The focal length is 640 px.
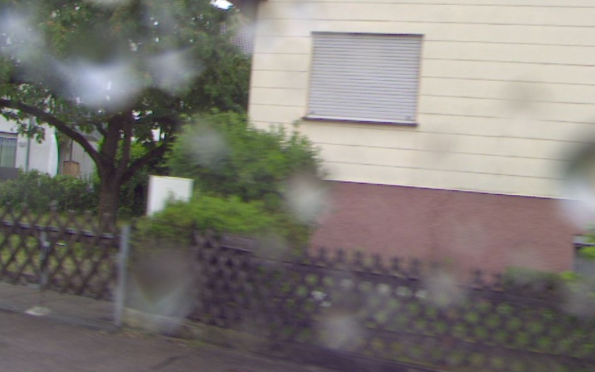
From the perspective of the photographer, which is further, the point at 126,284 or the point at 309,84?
the point at 309,84

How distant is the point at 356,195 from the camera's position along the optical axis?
9591mm

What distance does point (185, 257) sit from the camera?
19.2 feet

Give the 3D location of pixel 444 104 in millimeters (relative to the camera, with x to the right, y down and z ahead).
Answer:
(2131, -1141, 9219)

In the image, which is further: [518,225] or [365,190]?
[365,190]

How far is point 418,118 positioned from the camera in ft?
30.7

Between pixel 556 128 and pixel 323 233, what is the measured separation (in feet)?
12.0

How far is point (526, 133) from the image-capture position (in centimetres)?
883

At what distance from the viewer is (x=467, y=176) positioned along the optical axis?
9093mm

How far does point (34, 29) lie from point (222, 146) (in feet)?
19.5

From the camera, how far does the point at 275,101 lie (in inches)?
400

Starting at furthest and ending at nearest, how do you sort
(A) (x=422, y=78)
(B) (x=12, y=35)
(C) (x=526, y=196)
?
(B) (x=12, y=35)
(A) (x=422, y=78)
(C) (x=526, y=196)

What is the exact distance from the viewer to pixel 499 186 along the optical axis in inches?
351

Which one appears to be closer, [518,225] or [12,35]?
[518,225]

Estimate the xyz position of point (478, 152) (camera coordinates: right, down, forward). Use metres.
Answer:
(2.59, -0.47, 9.03)

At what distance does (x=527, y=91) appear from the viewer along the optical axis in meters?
8.85

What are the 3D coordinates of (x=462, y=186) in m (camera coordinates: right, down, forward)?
(2.37, 0.00, 9.09)

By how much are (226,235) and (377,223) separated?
4200 mm

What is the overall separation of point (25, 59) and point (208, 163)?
16.4ft

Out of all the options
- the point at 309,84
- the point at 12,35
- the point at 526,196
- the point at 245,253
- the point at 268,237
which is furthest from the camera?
the point at 12,35

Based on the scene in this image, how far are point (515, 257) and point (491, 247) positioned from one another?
0.36 m

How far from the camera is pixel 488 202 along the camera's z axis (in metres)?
8.92

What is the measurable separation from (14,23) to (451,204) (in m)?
7.41
